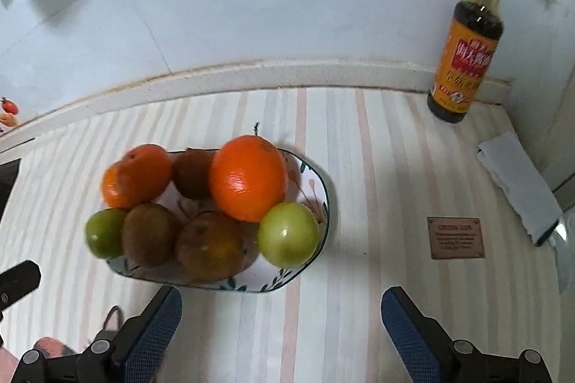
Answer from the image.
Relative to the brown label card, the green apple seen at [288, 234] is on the left in the image.
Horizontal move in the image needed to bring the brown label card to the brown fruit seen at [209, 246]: left.
